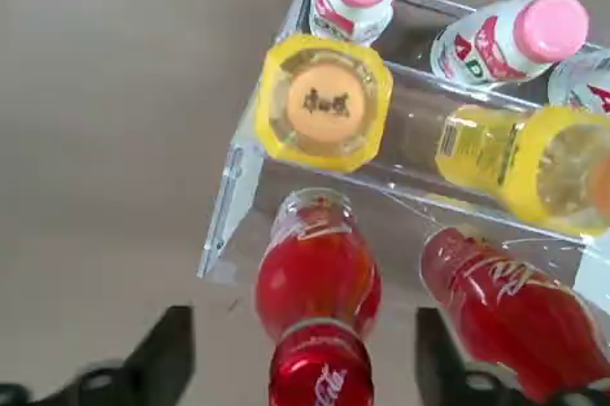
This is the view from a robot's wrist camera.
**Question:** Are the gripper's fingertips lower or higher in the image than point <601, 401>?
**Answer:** Higher.

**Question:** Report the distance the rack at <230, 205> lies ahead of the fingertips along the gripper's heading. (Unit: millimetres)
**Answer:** 126 millimetres.

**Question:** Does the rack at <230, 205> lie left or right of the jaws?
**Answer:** Left.

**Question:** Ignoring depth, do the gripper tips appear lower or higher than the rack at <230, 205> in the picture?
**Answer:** Lower.

